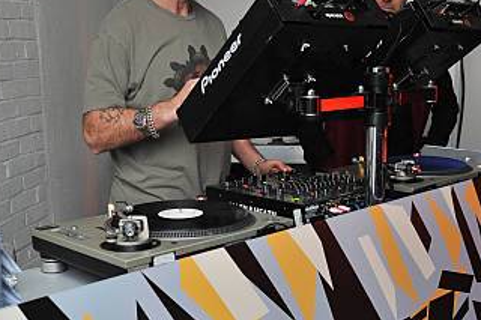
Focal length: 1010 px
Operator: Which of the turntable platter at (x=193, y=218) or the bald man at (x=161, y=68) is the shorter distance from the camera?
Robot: the turntable platter
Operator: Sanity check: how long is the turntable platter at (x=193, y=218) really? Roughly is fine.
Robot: roughly 29 centimetres
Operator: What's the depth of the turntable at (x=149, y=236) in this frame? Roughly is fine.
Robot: roughly 230 centimetres
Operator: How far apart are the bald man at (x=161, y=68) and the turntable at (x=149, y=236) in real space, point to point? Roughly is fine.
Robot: roughly 100 centimetres
